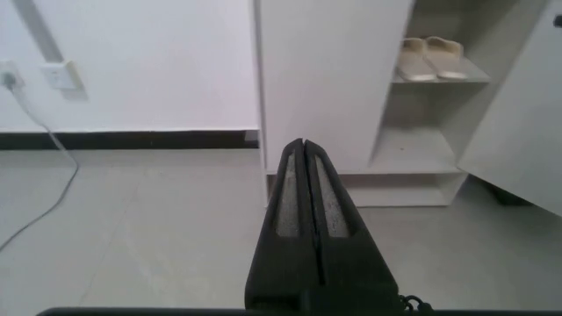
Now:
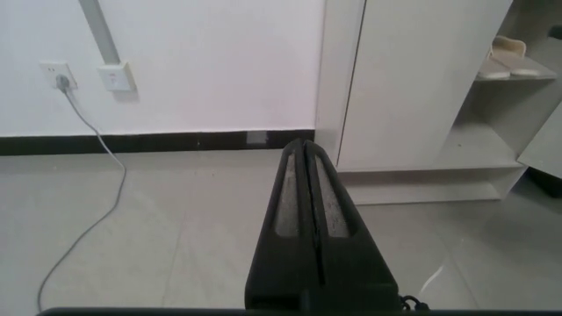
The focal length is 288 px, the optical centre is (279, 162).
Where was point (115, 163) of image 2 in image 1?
[67, 160]
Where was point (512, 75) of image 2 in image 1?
[439, 77]
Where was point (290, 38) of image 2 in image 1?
[228, 37]
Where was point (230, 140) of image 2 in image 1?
[181, 139]
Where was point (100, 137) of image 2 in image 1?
[52, 134]
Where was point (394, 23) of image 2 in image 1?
[293, 22]
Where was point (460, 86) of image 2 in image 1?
[379, 88]
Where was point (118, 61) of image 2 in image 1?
[60, 60]
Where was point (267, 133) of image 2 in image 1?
[215, 133]
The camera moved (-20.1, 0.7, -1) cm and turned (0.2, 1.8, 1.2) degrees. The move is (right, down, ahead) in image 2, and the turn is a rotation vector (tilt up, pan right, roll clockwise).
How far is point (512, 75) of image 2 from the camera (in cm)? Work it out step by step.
Match in image 1: (439, 77)
Lens distortion: small
With the camera's turn undone = (439, 77) rotated by (-0.2, -1.8, -1.2) degrees = (425, 76)
Disparity in x = 425 - 512 = -87 px
Pixels from centre = 425 - 279 = 146 px
Depth = (focal length * move right - pixels from centre * move ahead) / disparity = (288 * (-20.1) - 146 * (-1)) / (-87) = (-5788.8 - (-146)) / (-87) = -5642.8 / (-87) = 64.9 cm
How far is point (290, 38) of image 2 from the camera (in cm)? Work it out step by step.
Match in image 1: (228, 37)
Lens distortion: small
With the camera's turn undone = (228, 37) rotated by (-0.2, -1.8, -1.2) degrees = (216, 39)
Disparity in x = 216 - 290 = -74 px
Pixels from centre = 216 - 279 = -63 px
Depth = (focal length * move right - pixels from centre * move ahead) / disparity = (288 * (-20.1) - (-63) * (-1)) / (-74) = (-5788.8 - 63) / (-74) = -5851.8 / (-74) = 79.1 cm
